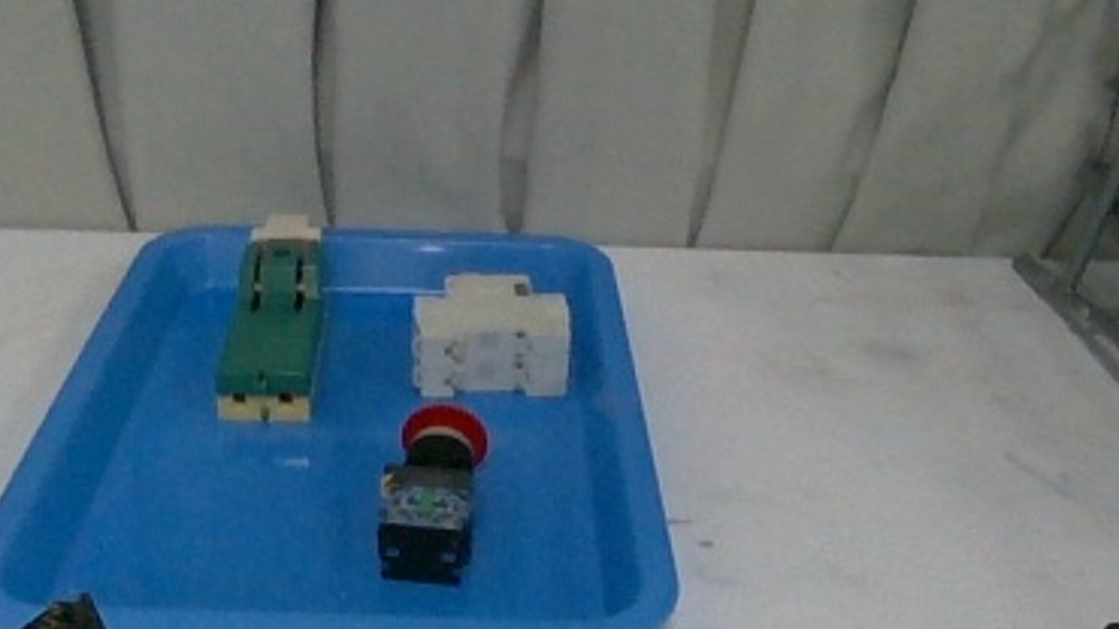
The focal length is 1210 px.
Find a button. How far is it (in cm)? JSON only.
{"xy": [430, 494], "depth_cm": 48.1}
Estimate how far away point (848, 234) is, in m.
0.744
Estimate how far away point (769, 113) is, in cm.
69.3
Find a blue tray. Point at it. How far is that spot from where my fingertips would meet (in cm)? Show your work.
Where the fingertips would meet: at (573, 614), depth ~ 10.2 cm
Blue tray: at (137, 494), depth ~ 52.9 cm
Forward = object depth - fingertip depth = 52.9 - 10.2 = 42.7 cm
Right of the fingertips ~ -15.4 cm
Down from the fingertips ~ 3.8 cm
Total distance = sqrt(forward**2 + right**2 + down**2) = sqrt(42.7**2 + (-15.4)**2 + 3.8**2) = 45.6 cm
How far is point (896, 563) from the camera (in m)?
0.504
